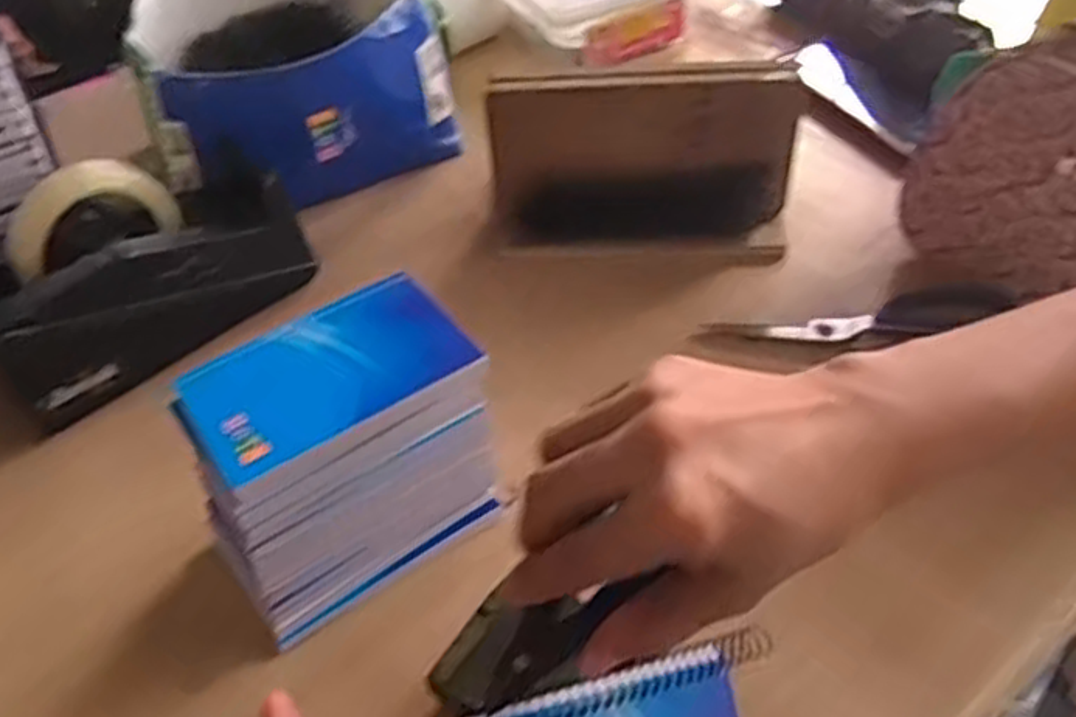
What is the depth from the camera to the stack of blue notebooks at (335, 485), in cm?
49.2
